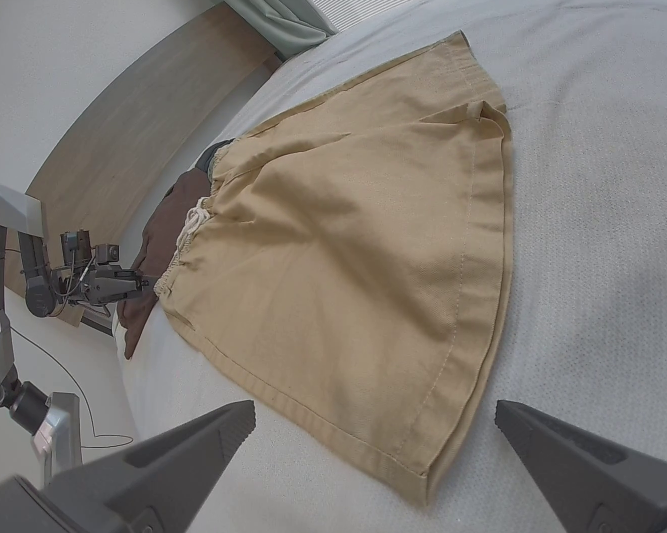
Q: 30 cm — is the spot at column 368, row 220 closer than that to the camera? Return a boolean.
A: true
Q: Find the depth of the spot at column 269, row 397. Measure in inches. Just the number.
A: 6.7
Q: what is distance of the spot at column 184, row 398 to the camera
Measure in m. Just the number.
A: 0.245
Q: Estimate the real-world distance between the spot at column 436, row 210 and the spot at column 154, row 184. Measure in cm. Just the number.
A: 109.2
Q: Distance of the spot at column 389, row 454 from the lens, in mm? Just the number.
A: 104
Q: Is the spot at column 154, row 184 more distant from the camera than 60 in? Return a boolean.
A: false
